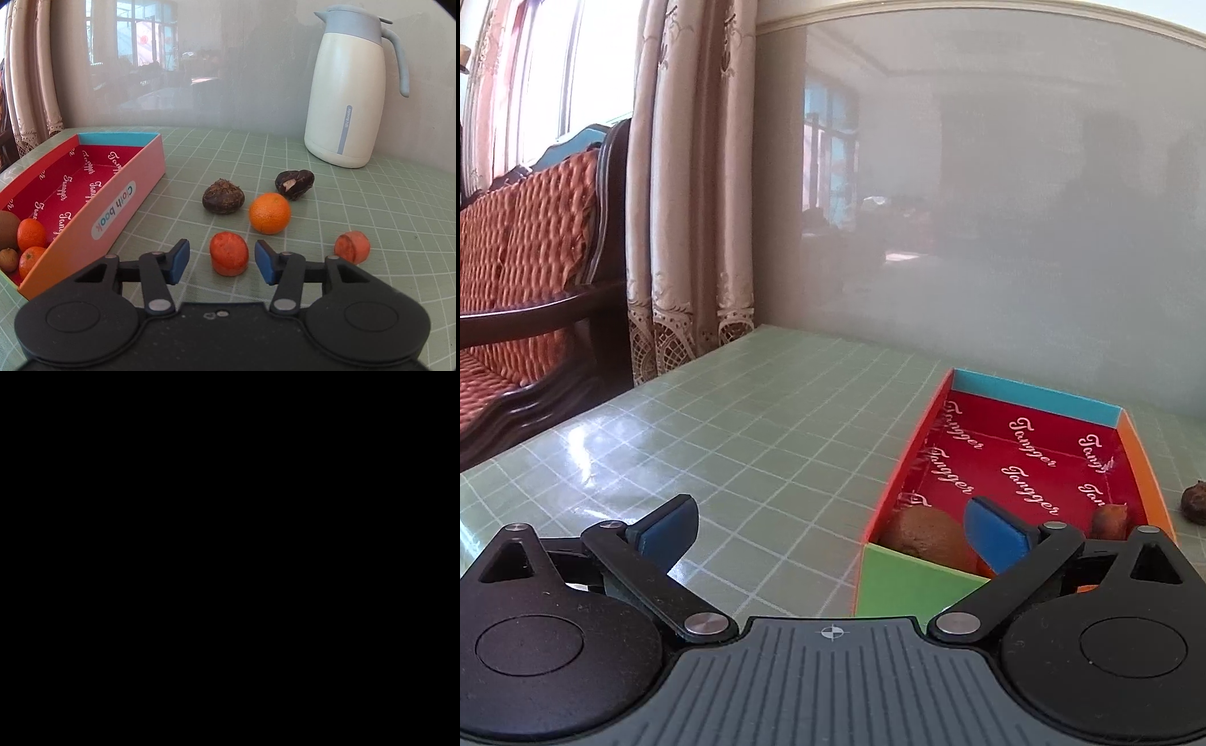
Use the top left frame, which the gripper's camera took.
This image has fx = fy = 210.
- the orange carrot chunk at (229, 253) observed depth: 148 mm.
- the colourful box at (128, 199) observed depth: 193 mm.
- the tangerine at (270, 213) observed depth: 172 mm.
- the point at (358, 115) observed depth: 237 mm.
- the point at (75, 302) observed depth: 48 mm.
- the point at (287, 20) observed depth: 278 mm.
